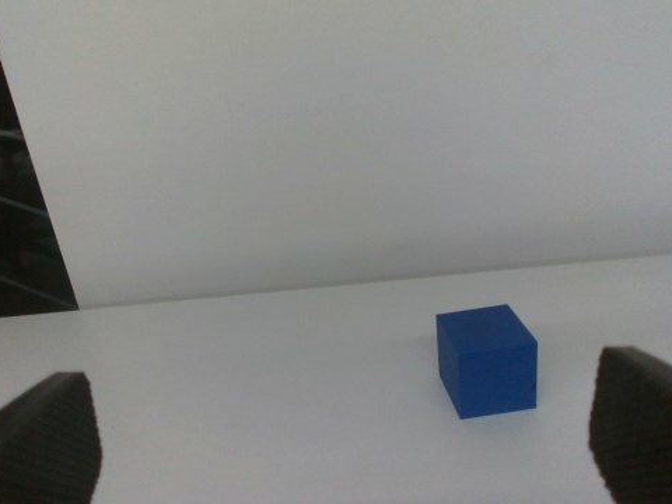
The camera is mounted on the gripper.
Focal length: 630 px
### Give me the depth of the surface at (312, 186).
59.0 centimetres.

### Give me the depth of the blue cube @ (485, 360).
39.1 centimetres.

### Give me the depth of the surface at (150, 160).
57.5 centimetres.

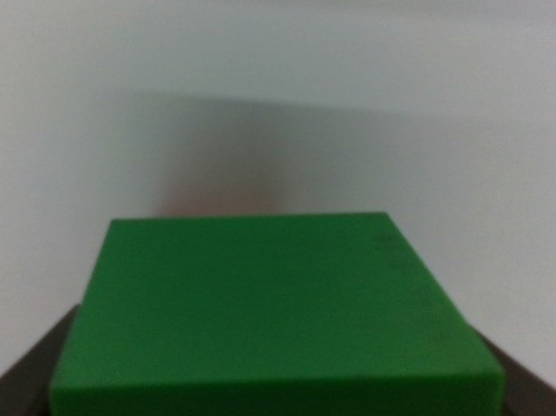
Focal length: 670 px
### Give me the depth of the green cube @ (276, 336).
9.6 centimetres.

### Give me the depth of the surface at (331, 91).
22.8 centimetres.

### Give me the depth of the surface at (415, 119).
23.2 centimetres.

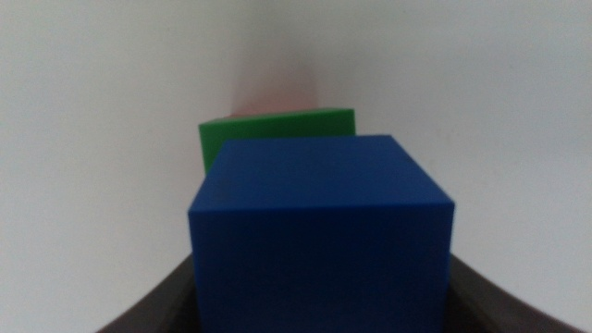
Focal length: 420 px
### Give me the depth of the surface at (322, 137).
13.9 centimetres.

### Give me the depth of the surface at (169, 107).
22.8 centimetres.

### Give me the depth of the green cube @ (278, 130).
15.0 centimetres.

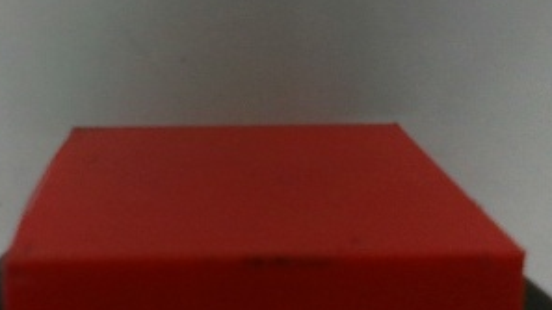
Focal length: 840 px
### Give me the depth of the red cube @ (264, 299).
8.3 centimetres.

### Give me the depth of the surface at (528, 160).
15.0 centimetres.

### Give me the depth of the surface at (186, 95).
13.9 centimetres.

